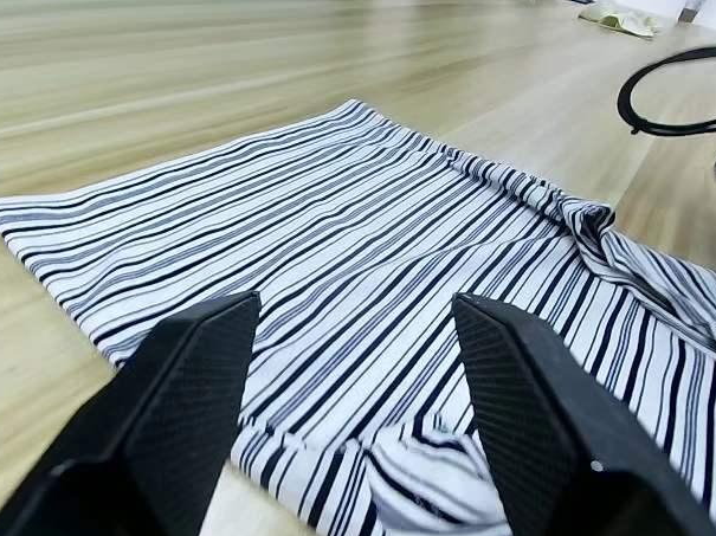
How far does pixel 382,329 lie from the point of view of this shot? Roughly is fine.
18cm.

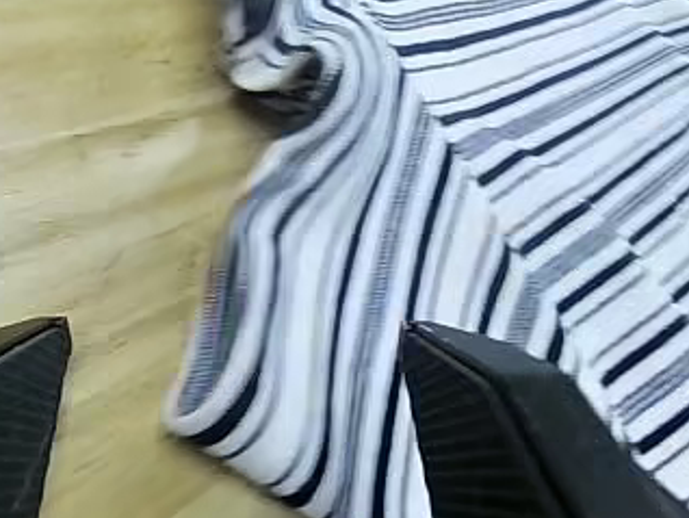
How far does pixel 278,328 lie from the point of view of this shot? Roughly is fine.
12cm.

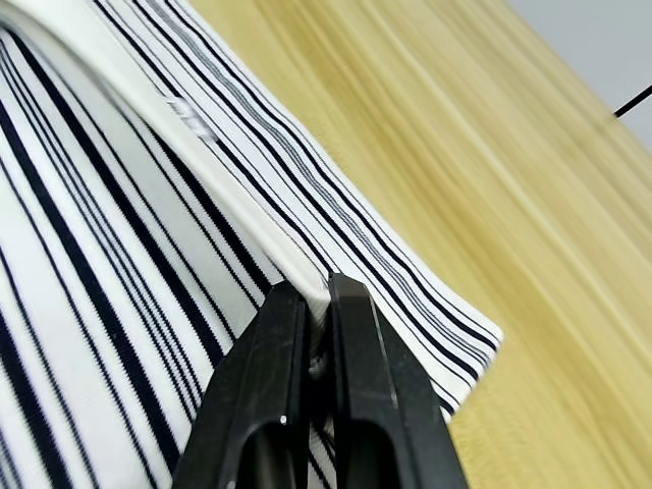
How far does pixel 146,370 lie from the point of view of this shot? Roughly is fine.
10cm.

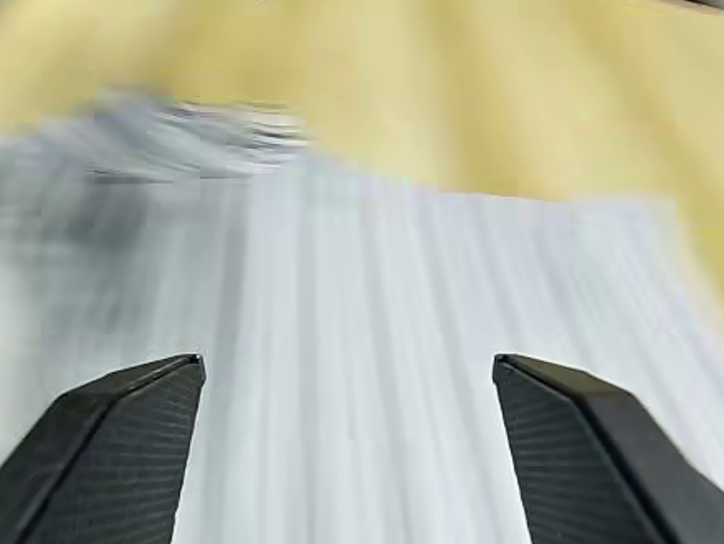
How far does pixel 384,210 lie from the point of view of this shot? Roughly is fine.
31cm.

